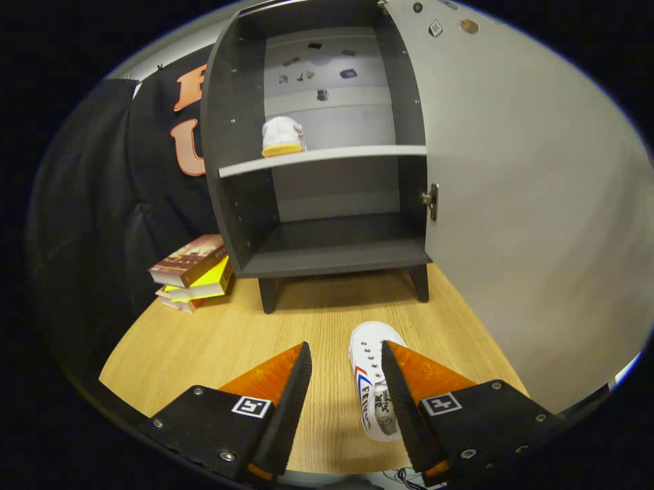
Tell me how far into the scene the spot at pixel [233, 114] sits, measured from the camera.
1) 33 cm
2) 19 cm
Answer:
1)
Tell me how far into the scene the spot at pixel [201, 327] sits, measured from the camera.
1) 59 cm
2) 38 cm
Answer:
2)
Tell me how far into the scene the spot at pixel [511, 124] sits, measured from the camera.
1) 6 cm
2) 15 cm
3) 10 cm
4) 4 cm
Answer:
3)
Tell me how far into the scene the spot at pixel [340, 411] sits, measured from the camera.
1) 10 cm
2) 81 cm
3) 21 cm
4) 41 cm
Answer:
3)
Tell me how far into the scene the spot at pixel [269, 104] sits, measured from the camera.
1) 47 cm
2) 33 cm
3) 23 cm
4) 66 cm
Answer:
1)
